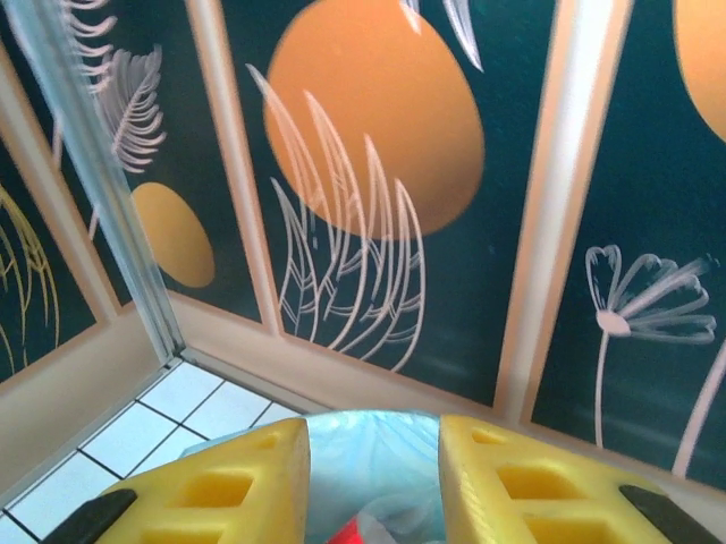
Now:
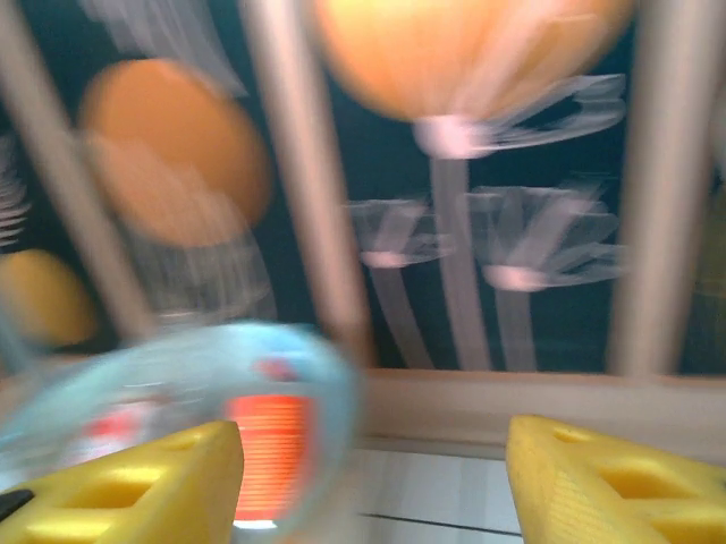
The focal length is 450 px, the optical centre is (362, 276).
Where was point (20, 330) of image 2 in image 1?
[132, 259]
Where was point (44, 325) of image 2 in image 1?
[156, 261]
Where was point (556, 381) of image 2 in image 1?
out of view
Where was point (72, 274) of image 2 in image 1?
[194, 221]
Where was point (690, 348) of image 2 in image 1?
out of view
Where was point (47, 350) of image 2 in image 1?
[154, 283]
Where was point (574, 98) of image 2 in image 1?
out of view
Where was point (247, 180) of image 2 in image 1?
[440, 176]
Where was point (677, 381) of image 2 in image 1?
out of view
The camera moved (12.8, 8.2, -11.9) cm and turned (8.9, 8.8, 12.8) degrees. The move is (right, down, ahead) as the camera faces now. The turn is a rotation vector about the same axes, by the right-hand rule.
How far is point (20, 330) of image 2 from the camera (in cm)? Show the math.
Same point in image 1: (132, 259)
Lens distortion: small
With the camera's turn undone = (132, 259) rotated by (-8.9, -8.8, -12.8) degrees = (43, 396)
Shift in y = 396 - 330 = 66 px
Pixels from centre = 396 - 276 = 120 px
Depth = (focal length · move down - pixels from centre · move ahead) / shift = (450 · 8.2 - 120 · (-11.9)) / 66 = (3690 - (-1428)) / 66 = 5118 / 66 = 77.5 cm
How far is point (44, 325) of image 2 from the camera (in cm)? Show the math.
Same point in image 1: (156, 261)
Lens distortion: small
With the camera's turn undone = (156, 261) rotated by (-8.9, -8.8, -12.8) degrees = (72, 392)
Shift in y = 392 - 325 = 67 px
Pixels from centre = 392 - 276 = 116 px
Depth = (focal length · move down - pixels from centre · move ahead) / shift = (450 · 8.2 - 116 · (-11.9)) / 67 = (3690 - (-1380.4)) / 67 = 5070.4 / 67 = 75.7 cm
